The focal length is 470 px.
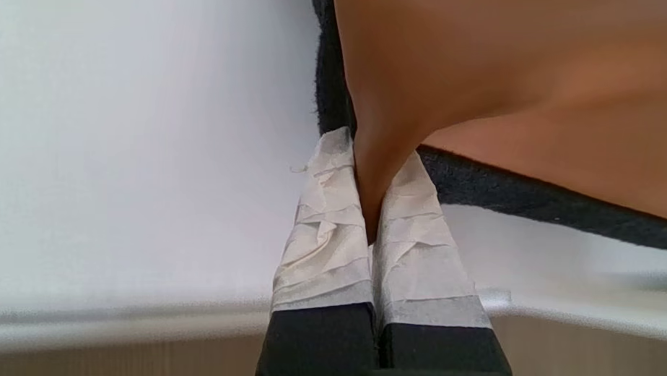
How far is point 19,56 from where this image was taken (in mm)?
231

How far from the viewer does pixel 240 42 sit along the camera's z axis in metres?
0.257

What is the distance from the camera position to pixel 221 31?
0.252 metres

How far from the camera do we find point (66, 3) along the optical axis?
0.228m

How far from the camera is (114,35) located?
238 millimetres

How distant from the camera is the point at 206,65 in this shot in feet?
0.835

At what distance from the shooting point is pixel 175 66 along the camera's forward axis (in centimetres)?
25.0

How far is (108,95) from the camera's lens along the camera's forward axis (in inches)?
9.62
